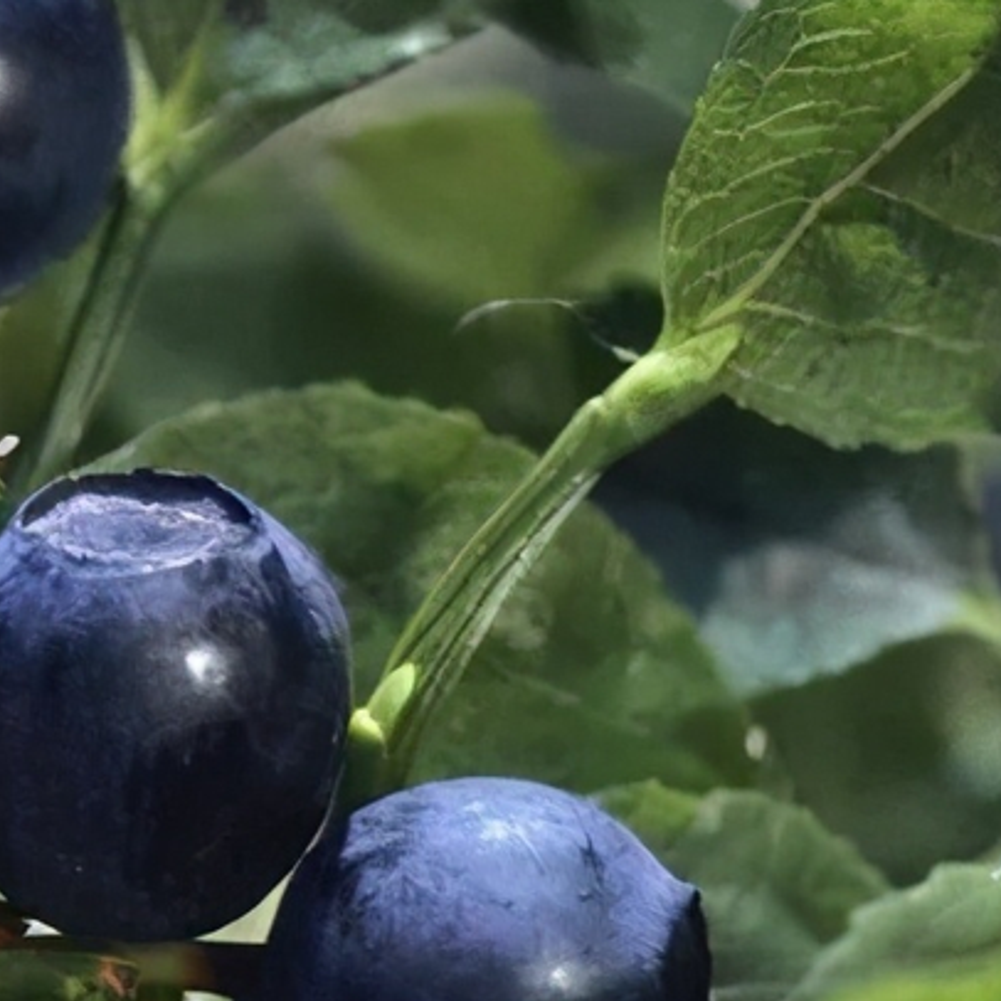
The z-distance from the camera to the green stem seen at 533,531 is 5.7 centimetres.
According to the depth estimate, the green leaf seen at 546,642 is 6.8 centimetres from the camera.
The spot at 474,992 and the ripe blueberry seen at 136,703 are 0.8 centimetres apart.
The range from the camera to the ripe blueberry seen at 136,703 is 5.1 centimetres.
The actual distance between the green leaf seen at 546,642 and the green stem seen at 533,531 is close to 1.1 centimetres.
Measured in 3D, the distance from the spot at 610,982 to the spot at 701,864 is 1.2 centimetres.
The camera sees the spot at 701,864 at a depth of 6.5 centimetres.
